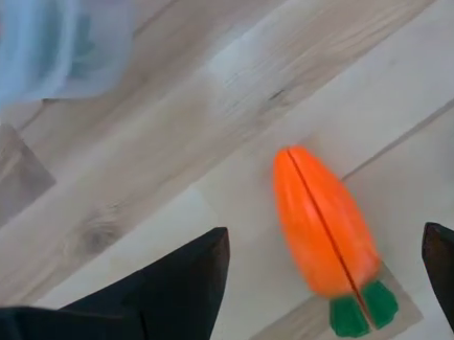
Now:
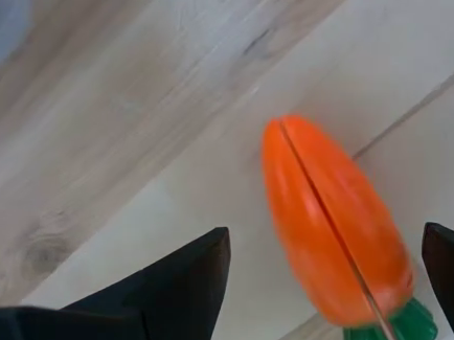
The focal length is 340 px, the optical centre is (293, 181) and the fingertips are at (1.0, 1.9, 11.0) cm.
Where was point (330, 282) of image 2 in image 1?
[321, 265]
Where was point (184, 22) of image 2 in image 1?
[229, 77]
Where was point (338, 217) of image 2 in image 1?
[330, 221]
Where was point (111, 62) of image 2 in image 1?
[173, 99]
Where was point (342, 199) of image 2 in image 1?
[333, 209]
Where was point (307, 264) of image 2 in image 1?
[304, 253]
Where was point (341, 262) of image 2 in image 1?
[330, 252]
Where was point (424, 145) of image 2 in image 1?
[392, 177]
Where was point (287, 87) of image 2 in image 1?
[297, 126]
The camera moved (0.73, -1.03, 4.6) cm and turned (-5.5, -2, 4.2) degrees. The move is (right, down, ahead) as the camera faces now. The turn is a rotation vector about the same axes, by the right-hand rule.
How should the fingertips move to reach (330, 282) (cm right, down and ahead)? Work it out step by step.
Same point in image 1: (321, 265)
Lens distortion: small
Corrected for the turn = (321, 265) rotated by (5.5, 2, -4.2) degrees = (337, 229)
Parallax in y = 229 - 282 = -53 px
Pixels from centre = 229 - 181 = 48 px
Depth = (focal length * move down - pixels from centre * move ahead) / parallax = (340 * (-1.03) - 48 * 4.6) / (-53) = (-350.2 - 220.8) / (-53) = -571 / (-53) = 10.8 cm
Right of the camera = (x - centre x) * depth / focal length = (330 - 293) * 10.8 / 340 = 1.2 cm
Down from the camera = (y - centre y) * depth / focal length = (282 - 181) * 10.8 / 340 = 3.2 cm
From the fingertips = (right, down, depth) - fingertips = (1.2, 3.2, 10.8) - (1.0, 1.9, 11.0) = (0.2, 1.3, -0.2) cm
Would the fingertips close on that exact spot? maybe
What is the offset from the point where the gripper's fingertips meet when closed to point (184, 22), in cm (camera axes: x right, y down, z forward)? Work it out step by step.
Same point in image 1: (229, 77)
Lens distortion: small
Corrected for the turn = (229, 77) rotated by (5.5, 2, -4.2) degrees = (230, 46)
Parallax in x = 230 - 184 = 46 px
Pixels from centre = 230 - 293 = -63 px
Depth = (focal length * move right - pixels from centre * move ahead) / parallax = (340 * 0.73 - (-63) * 4.6) / 46 = (248.2 - (-289.8)) / 46 = 538 / 46 = 11.7 cm
Right of the camera = (x - centre x) * depth / focal length = (184 - 293) * 11.7 / 340 = -3.8 cm
Down from the camera = (y - centre y) * depth / focal length = (22 - 181) * 11.7 / 340 = -5.5 cm
From the fingertips = (right, down, depth) - fingertips = (-3.8, -5.5, 11.7) - (1.0, 1.9, 11.0) = (-4.8, -7.4, 0.7) cm
Would the fingertips close on that exact spot? no
